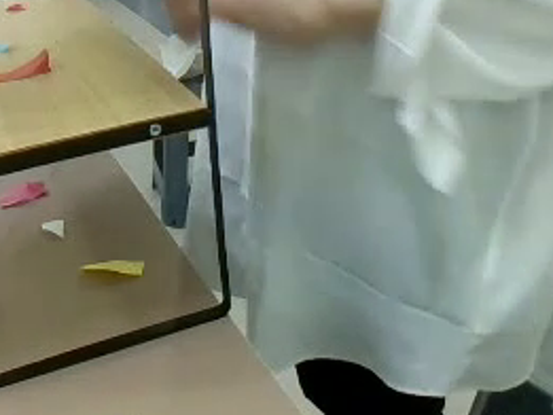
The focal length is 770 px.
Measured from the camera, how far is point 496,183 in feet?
1.608

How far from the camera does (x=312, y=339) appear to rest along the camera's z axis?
63.7 centimetres

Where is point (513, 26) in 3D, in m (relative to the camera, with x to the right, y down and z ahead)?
(0.133, -0.102, 0.407)

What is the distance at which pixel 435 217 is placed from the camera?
1.707ft

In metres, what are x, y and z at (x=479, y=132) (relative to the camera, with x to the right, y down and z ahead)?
(0.130, -0.049, 0.477)

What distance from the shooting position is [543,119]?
46.8 cm

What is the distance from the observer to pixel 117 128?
0.450 m

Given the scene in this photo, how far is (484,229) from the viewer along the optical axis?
50.8 centimetres

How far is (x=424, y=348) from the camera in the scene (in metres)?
0.566

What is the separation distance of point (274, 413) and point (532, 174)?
230 mm

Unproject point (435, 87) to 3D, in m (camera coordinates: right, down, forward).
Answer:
(0.090, -0.068, 0.426)

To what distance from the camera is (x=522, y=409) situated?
1.160 m

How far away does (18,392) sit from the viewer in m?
0.481
